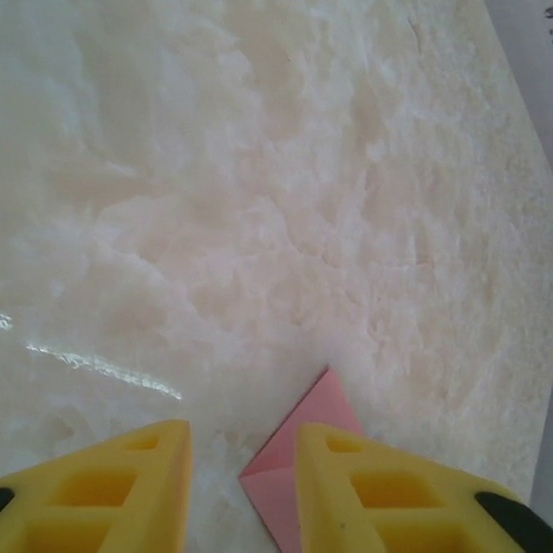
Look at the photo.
To be in line with the little at [275, 492], the fingertips should slide 0.8 inches to the right.
In the wrist camera image, the vertical offset of the little at [275, 492] from the gripper's pointing line is 6.6 inches down.
The little at [275, 492] has a depth from the camera of 10.9 inches.
